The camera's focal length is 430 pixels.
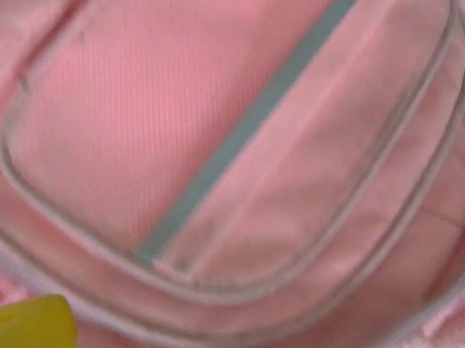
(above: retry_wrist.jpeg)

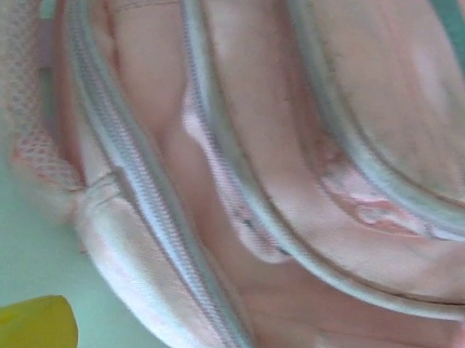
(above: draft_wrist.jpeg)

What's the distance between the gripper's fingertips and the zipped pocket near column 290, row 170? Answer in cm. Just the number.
5.1
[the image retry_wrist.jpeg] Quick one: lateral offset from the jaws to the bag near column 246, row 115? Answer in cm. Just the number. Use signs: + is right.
-1.6
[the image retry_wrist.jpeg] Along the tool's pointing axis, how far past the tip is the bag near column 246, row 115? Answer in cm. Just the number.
10.2
